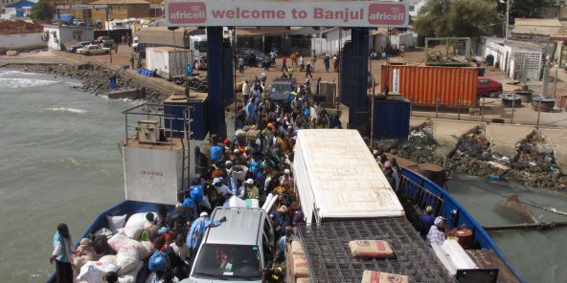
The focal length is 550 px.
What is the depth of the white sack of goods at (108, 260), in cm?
866.8
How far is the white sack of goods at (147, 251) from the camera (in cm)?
909.4
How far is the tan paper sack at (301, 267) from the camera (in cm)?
712.3
